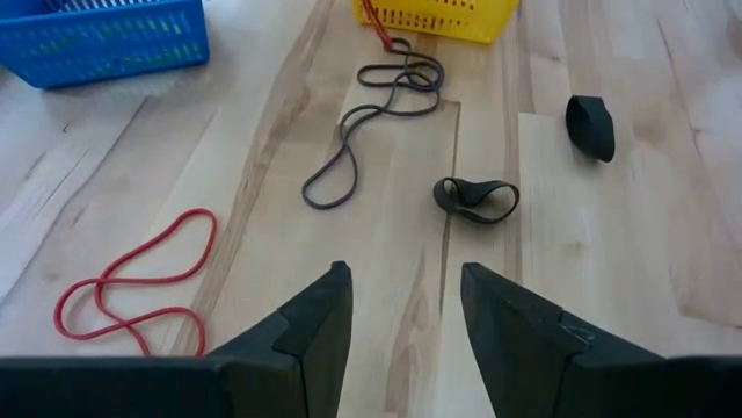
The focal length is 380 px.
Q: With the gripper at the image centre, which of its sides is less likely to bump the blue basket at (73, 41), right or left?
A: Right
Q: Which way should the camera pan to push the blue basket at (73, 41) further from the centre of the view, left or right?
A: Right
